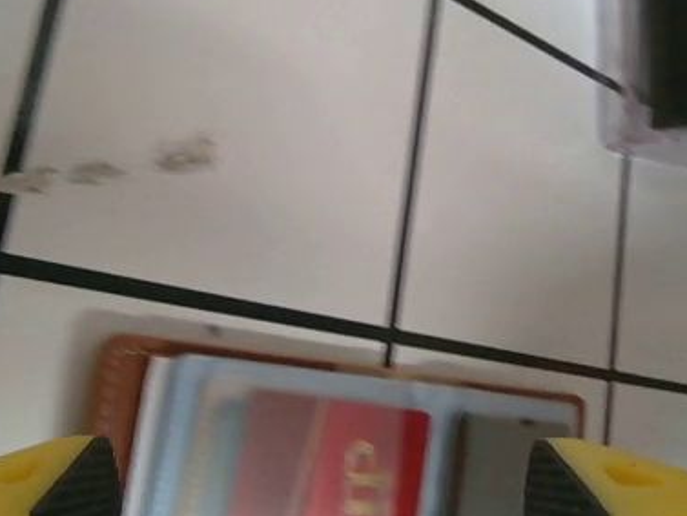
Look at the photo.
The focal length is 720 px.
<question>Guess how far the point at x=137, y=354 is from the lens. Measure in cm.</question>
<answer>Somewhere near 14.1 cm.</answer>
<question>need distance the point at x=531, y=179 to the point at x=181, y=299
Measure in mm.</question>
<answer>Around 123 mm.</answer>
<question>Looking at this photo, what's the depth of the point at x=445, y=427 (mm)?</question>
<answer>Close to 187 mm.</answer>
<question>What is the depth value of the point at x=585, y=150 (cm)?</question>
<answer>Depth: 24.4 cm.</answer>
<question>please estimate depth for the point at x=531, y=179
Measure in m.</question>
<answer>Approximately 0.226 m.</answer>
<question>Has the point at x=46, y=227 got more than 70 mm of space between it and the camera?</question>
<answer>Yes.</answer>
